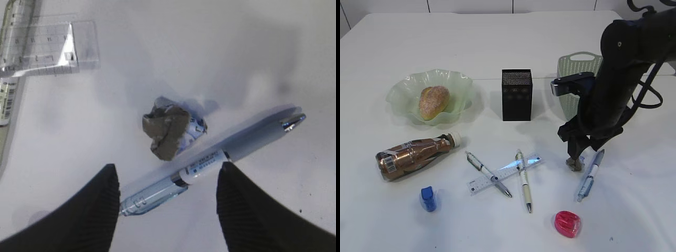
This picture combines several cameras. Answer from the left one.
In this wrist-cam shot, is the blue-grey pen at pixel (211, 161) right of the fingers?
yep

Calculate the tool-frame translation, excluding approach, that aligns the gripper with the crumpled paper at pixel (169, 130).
Approximately 0.002 m right and 0.002 m up.

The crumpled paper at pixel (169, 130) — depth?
Roughly 0.152 m.

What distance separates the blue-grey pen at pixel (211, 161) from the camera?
Approximately 0.171 m.

